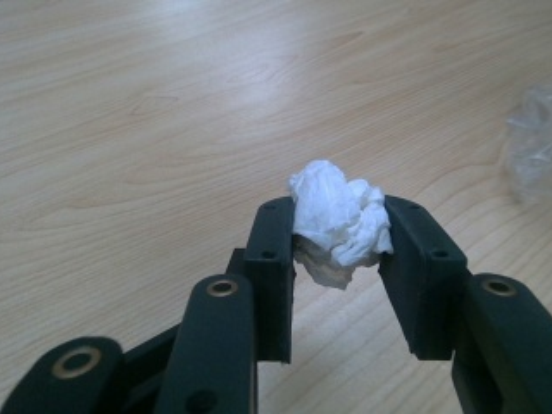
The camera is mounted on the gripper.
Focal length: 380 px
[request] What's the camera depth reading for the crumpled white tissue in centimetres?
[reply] About 9.4cm.
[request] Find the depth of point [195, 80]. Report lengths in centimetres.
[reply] About 26.7cm.
